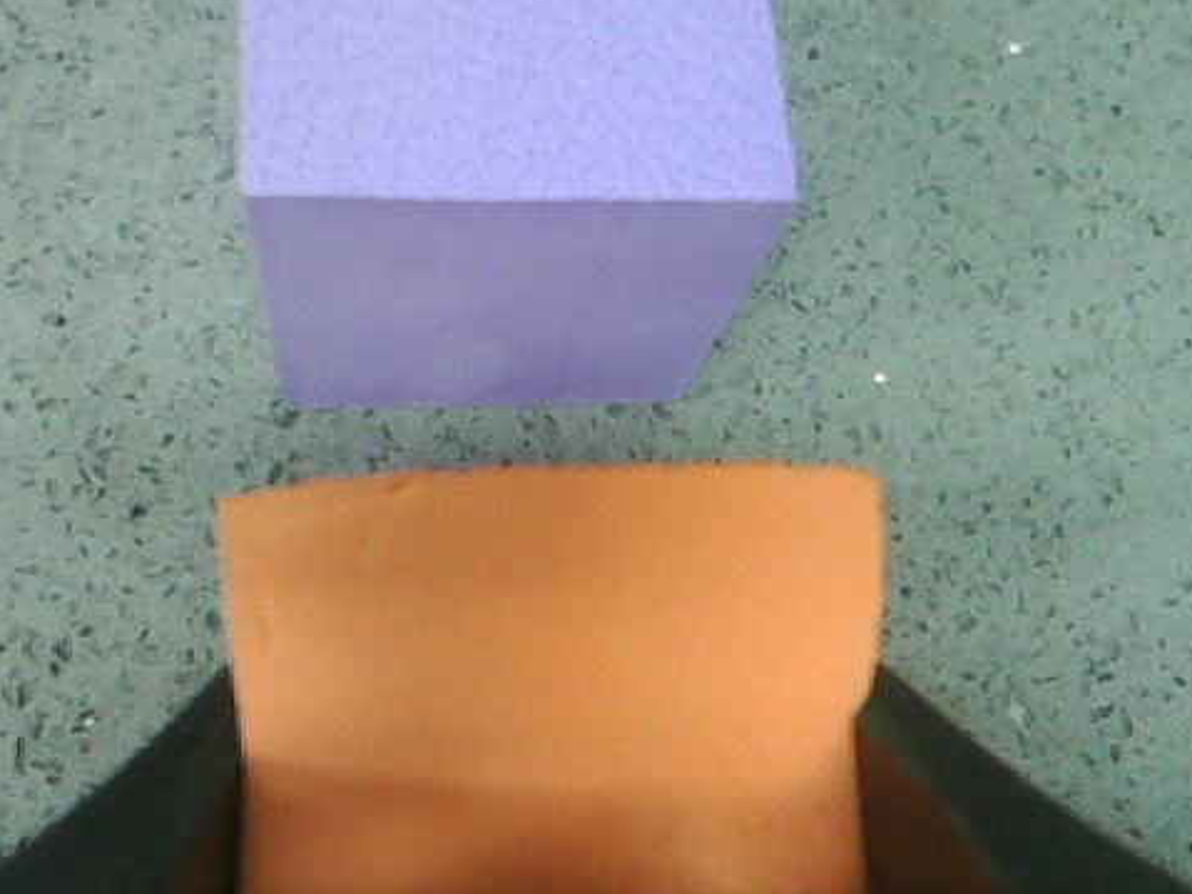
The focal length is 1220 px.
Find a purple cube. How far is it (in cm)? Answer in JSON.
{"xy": [501, 143], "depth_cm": 12.6}
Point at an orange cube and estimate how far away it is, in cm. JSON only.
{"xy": [553, 666], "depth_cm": 9.9}
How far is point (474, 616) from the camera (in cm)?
9.9
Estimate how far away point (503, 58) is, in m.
0.13
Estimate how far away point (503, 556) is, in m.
0.10
